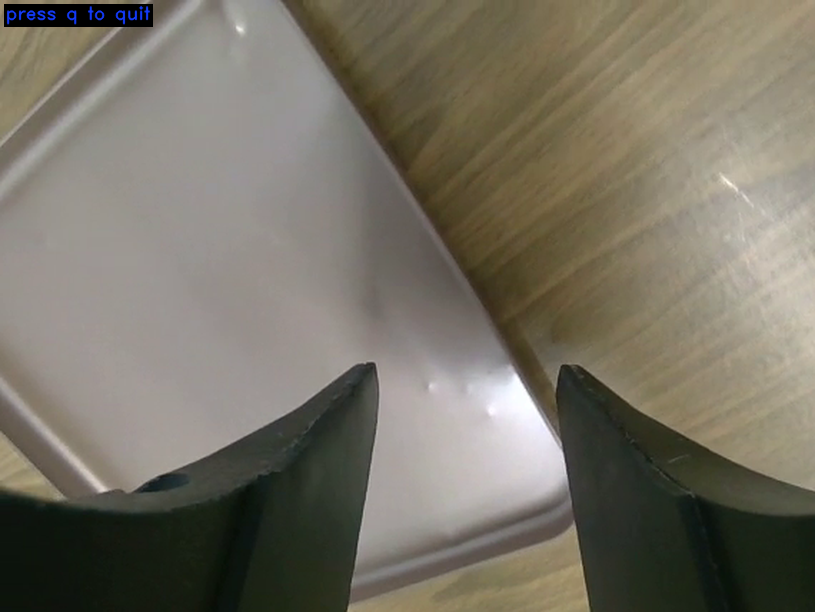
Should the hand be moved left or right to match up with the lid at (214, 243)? left
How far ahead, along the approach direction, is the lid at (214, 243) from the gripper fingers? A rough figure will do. 57 millimeters
